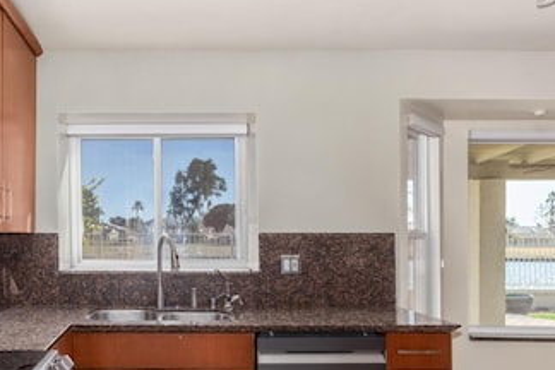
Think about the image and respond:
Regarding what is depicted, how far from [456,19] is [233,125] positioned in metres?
1.23

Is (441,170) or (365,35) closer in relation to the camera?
(365,35)

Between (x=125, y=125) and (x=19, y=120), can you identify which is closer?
(x=19, y=120)

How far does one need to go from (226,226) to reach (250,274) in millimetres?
347

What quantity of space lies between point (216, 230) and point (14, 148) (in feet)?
4.07

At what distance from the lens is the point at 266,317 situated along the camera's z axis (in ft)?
8.75

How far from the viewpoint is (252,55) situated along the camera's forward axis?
320cm

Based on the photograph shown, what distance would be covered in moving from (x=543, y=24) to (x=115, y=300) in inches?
103

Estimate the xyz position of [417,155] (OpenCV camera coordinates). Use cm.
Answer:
(84, -18, 369)

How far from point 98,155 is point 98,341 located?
4.04 ft

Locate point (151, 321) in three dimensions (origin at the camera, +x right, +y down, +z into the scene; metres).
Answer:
(-0.63, 0.68, 2.67)

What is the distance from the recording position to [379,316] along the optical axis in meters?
2.78

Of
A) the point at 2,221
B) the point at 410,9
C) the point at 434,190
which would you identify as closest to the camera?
the point at 2,221

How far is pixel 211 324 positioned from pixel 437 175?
1.95 meters

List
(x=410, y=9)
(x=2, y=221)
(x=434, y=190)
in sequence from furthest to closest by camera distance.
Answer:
(x=434, y=190)
(x=410, y=9)
(x=2, y=221)

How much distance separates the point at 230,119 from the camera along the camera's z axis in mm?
3219

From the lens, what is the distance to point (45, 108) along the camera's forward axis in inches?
118

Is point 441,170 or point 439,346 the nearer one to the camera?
point 439,346

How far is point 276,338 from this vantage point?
248 centimetres

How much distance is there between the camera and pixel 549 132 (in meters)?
4.07

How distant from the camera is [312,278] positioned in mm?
3132

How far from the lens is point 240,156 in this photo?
330 centimetres

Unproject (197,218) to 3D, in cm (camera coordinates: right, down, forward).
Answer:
(-48, 20, 324)
